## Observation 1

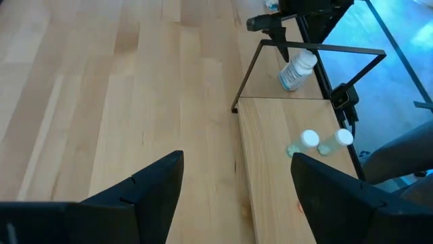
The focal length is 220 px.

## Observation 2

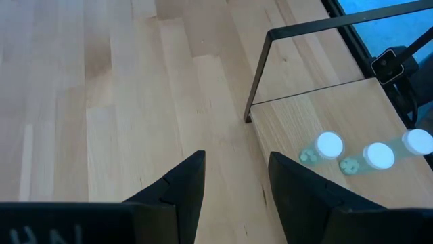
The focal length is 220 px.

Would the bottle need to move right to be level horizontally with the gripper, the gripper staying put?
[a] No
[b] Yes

a

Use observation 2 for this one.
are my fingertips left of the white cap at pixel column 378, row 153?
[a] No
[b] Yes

b

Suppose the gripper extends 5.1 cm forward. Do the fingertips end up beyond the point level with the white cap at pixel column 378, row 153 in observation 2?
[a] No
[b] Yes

a

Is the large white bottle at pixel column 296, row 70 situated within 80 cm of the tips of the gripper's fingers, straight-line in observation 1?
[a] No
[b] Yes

b

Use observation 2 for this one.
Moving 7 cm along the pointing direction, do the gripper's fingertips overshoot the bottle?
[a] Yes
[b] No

b

